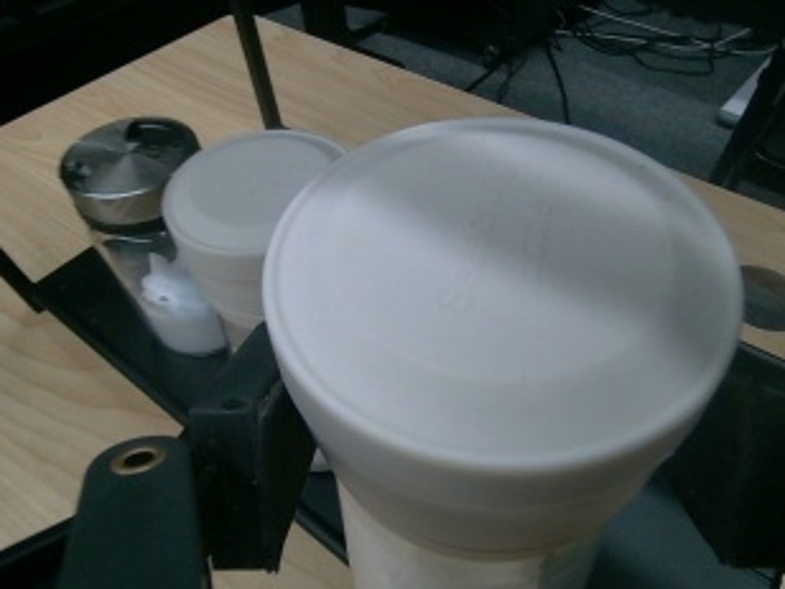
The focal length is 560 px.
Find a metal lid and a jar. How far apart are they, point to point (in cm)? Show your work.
Metal lid: at (128, 154), depth ≈ 22.1 cm
Jar: at (508, 291), depth ≈ 6.3 cm
Gap across the image ≈ 14.1 cm
Depth gap = 22.1 − 6.3 = 15.8 cm
Distance = √(gap across the image² + depth gap²) = √(14.1² + 15.8²) = 21.2 cm
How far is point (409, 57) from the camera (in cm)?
192.8
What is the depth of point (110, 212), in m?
0.213
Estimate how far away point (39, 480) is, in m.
0.263
